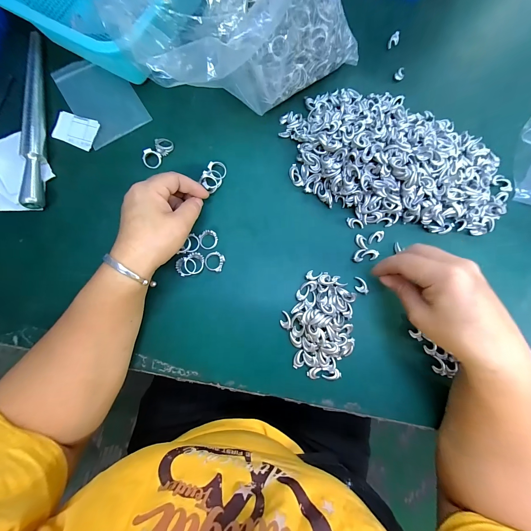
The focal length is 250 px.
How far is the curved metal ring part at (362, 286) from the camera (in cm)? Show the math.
Opposite edges: (361, 278), (361, 293)
Real size ≈ 1.8 cm
Apparent size = 293 - 278 = 15 px
Depth = focal length * real size / apparent size = 250 * 1.8 / 15 = 30.0 cm
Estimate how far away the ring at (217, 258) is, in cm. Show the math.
Opposite edges: (216, 251), (216, 272)
Real size ≈ 2.5 cm
Apparent size = 272 - 251 = 21 px
Depth = focal length * real size / apparent size = 250 * 2.5 / 21 = 29.8 cm
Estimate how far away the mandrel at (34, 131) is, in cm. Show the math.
Opposite edges: (36, 30), (31, 209)
Real size ≈ 21.6 cm
Apparent size = sqrt((36 - 31)^2 + (209 - 30)^2) = 179 px
Depth = focal length * real size / apparent size = 250 * 21.6 / 179 = 30.2 cm
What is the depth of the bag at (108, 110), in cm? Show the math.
Opposite edges: (77, 61), (121, 137)
Real size ≈ 11.2 cm
Apparent size = sqrt((121 - 77)^2 + (137 - 61)^2) = 88 px
Depth = focal length * real size / apparent size = 250 * 11.2 / 88 = 31.8 cm
